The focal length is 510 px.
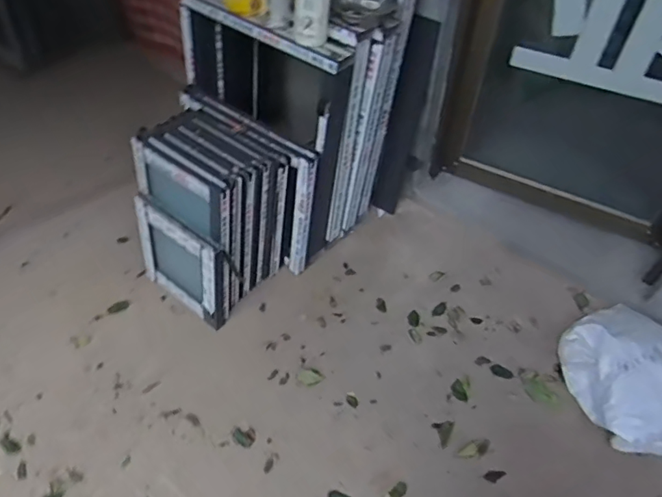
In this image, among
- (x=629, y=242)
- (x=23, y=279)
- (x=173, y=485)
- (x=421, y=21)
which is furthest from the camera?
(x=629, y=242)

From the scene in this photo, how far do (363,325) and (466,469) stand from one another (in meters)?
0.536

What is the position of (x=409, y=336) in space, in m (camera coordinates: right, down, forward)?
(0.262, 0.297, 1.723)

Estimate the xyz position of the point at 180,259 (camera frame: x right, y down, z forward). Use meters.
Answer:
(-0.479, 0.036, 1.589)

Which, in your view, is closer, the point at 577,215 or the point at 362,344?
the point at 362,344

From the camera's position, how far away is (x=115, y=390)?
5.189 ft

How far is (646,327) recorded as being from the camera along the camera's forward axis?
1.590m

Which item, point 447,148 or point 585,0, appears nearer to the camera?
point 585,0

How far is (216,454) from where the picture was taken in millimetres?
1455

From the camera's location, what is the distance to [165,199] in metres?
1.504

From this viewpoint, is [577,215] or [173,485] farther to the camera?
[577,215]

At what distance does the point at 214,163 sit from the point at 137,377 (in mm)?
744

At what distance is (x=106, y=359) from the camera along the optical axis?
5.396 feet

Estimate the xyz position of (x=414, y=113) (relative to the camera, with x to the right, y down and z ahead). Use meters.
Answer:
(0.297, -0.486, 1.859)

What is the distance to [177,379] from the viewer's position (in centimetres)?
160.9

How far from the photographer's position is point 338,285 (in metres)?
1.843

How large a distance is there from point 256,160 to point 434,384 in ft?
2.943

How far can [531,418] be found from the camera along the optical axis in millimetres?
1548

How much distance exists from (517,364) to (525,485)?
0.367m

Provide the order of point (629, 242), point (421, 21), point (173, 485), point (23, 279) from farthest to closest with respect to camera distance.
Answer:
point (629, 242) → point (23, 279) → point (421, 21) → point (173, 485)

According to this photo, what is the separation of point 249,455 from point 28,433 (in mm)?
682

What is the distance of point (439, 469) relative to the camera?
1.465 metres

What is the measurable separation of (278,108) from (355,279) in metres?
0.884
